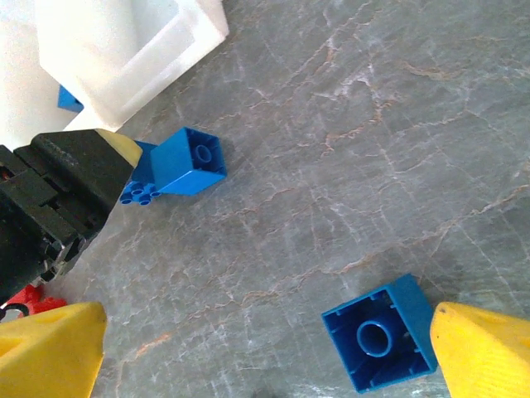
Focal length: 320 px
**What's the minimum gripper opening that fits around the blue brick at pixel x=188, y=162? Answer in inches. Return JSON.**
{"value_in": 1.9}

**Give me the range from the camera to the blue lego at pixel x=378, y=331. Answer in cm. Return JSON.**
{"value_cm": 13.0}

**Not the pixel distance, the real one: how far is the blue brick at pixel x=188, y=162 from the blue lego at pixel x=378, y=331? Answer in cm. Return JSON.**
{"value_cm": 14.4}

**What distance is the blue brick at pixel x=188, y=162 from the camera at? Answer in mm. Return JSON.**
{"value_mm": 206}

